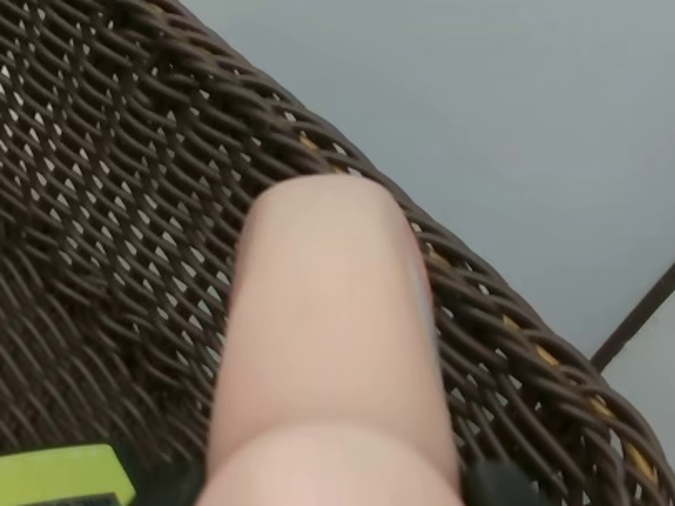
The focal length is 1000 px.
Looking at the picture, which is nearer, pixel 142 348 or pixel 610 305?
pixel 610 305

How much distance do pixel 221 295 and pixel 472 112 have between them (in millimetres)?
88

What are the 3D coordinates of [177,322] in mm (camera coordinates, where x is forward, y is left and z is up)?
(298, 48, -21)

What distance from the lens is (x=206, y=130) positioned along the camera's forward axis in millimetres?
275

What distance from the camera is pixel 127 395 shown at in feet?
0.99

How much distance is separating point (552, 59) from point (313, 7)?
0.08m

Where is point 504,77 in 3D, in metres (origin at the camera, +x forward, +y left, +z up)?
(0.265, -0.044, 0.046)

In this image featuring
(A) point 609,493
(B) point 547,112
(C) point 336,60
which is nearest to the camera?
(A) point 609,493

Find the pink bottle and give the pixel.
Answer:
[328, 405]

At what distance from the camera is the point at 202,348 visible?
297 mm

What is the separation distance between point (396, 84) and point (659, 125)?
0.257ft

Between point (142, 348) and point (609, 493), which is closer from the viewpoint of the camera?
point (609, 493)

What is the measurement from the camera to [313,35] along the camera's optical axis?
303 millimetres

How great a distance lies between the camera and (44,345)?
300mm

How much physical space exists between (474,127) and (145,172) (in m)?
0.10

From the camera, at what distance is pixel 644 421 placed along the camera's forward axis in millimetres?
231

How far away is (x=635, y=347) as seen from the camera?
10.61 inches

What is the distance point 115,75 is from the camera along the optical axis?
290 millimetres
